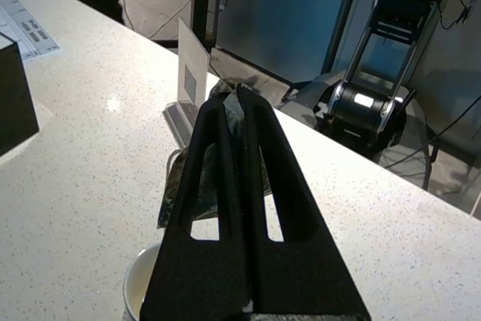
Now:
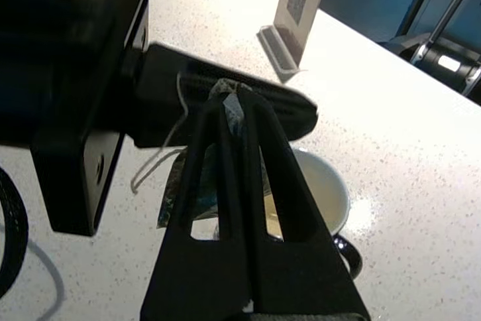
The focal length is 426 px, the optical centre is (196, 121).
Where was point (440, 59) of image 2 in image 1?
[356, 97]
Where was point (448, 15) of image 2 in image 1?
[358, 55]
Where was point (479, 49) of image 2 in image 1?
[393, 79]
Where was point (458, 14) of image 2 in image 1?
[369, 52]
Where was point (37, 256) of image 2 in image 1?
out of view
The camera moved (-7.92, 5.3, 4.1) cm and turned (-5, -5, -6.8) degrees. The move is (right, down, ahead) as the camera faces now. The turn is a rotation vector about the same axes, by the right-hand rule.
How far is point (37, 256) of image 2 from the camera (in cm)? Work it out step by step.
Same point in image 1: out of view, so can't triangulate
Depth ≈ 39.7 cm
